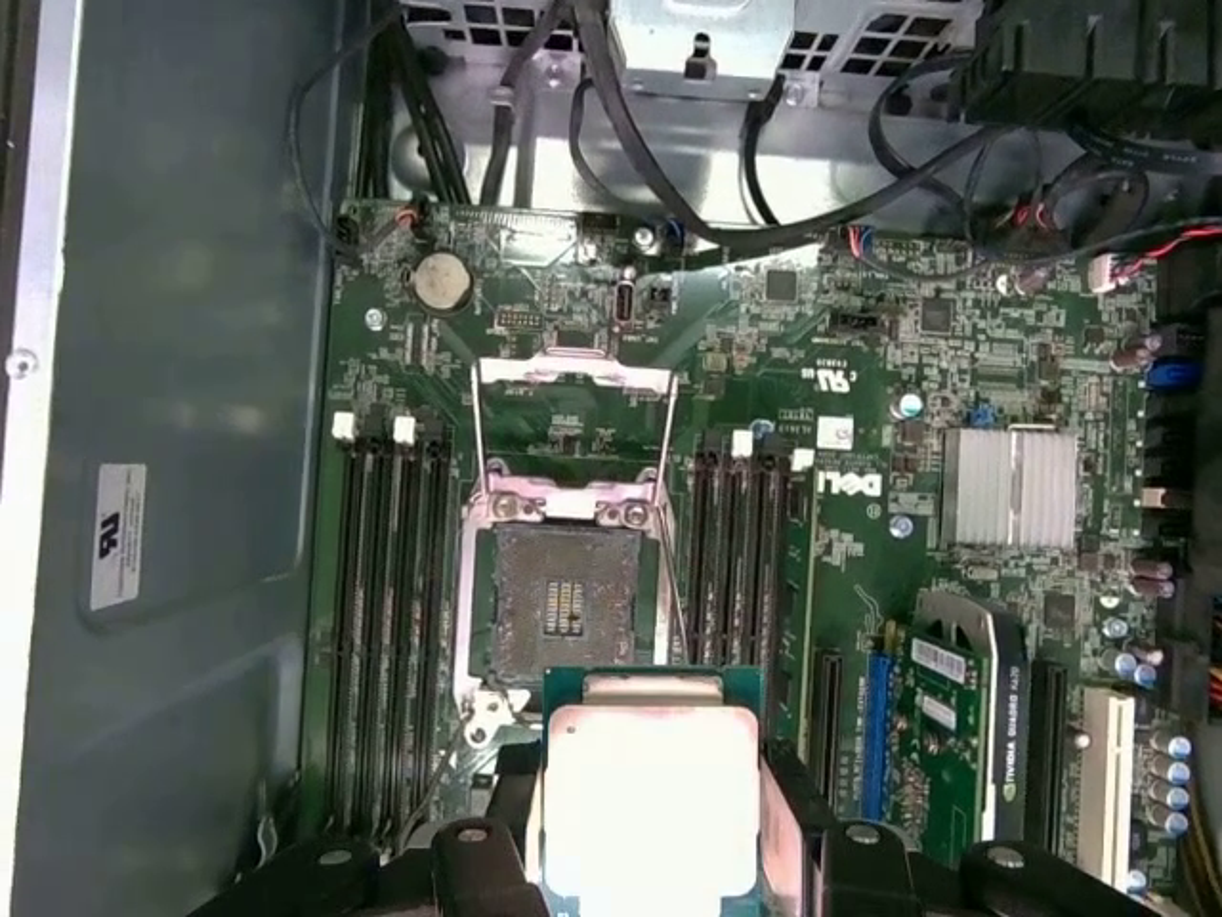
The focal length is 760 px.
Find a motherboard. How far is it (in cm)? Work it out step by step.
Location: (825, 472)
Endpoints: (317, 520), (1160, 568)
Size in the image = sqrt((1160 - 317)**2 + (568 - 520)**2) = 844 px
True size ~ 30.2 cm
Depth = focal length * true size / size in the image = 760 * 30.2 / 844 = 27.2 cm
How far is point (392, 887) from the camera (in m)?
0.102
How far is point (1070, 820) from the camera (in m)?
0.272
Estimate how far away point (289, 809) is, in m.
0.263
